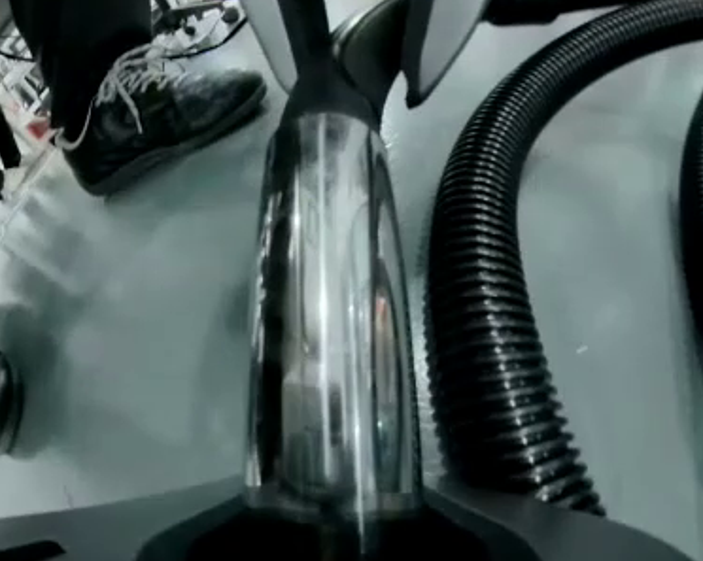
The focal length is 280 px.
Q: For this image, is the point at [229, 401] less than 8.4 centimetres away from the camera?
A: Nope.
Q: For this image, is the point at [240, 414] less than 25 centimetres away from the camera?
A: Yep.
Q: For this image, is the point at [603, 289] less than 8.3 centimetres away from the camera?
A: Nope.
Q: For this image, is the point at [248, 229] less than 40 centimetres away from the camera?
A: Yep.
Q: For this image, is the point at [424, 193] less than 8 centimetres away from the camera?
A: Nope.
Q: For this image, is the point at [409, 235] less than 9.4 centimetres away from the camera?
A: Nope.
